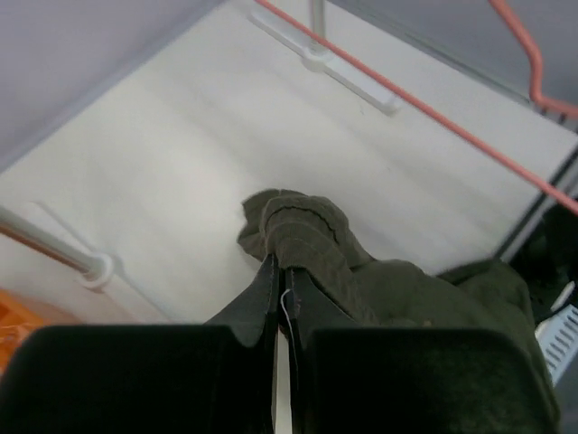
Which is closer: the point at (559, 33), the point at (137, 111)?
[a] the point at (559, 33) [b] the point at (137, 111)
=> [a]
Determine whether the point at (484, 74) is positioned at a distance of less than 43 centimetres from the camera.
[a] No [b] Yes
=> [a]
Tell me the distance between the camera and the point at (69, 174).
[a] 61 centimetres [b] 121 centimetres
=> [a]
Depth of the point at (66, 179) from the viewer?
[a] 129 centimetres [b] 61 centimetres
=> [b]
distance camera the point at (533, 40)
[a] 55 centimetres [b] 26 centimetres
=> [a]
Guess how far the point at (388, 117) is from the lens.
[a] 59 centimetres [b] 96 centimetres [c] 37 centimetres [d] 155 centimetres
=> [a]
